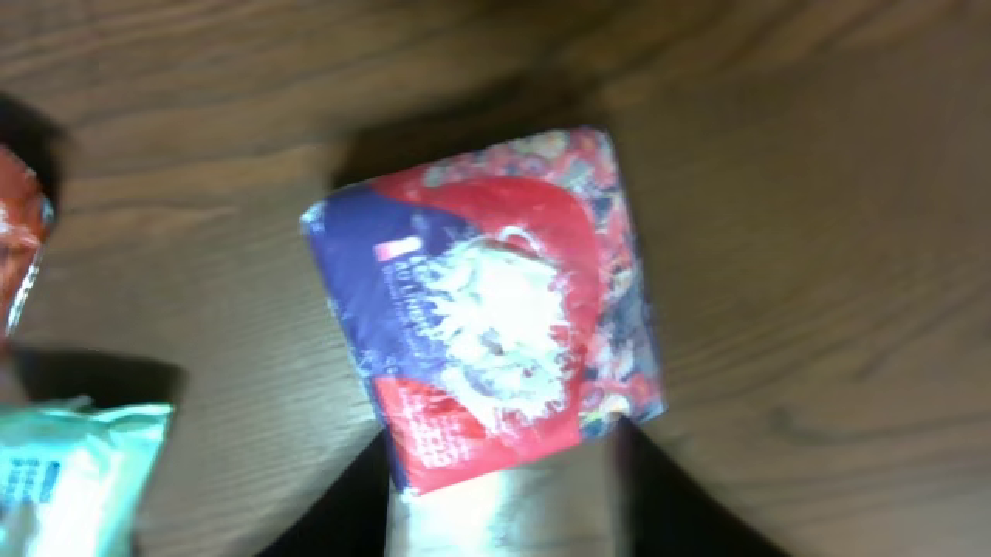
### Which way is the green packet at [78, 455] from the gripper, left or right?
Left

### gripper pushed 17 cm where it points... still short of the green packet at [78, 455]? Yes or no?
No

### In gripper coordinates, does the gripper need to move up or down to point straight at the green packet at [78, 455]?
Down

